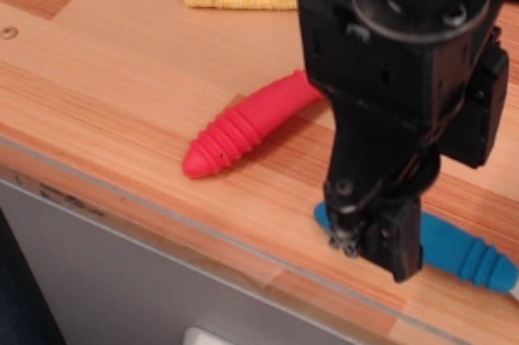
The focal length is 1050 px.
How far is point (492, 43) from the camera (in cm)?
36.2
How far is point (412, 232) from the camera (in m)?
0.334
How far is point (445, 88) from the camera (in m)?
0.318
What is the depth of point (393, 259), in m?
0.338
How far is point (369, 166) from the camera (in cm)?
31.2
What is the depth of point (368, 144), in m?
0.317
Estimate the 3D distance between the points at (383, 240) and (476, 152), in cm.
7.4
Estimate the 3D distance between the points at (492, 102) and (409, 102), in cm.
5.7
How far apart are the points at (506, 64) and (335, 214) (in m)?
0.079
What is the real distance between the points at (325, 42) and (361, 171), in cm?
4.1
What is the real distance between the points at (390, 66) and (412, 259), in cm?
7.8
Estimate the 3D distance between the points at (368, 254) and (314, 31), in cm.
9.0
